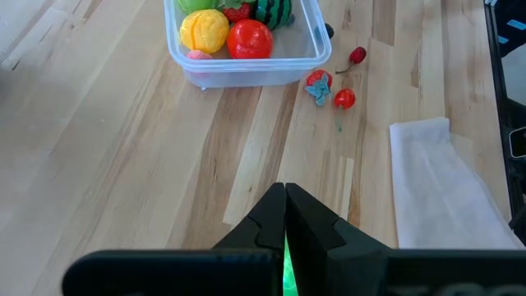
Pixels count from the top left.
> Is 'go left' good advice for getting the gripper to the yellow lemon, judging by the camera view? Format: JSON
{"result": "yes"}
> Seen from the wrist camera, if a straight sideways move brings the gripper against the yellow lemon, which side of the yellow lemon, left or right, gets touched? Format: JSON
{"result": "right"}
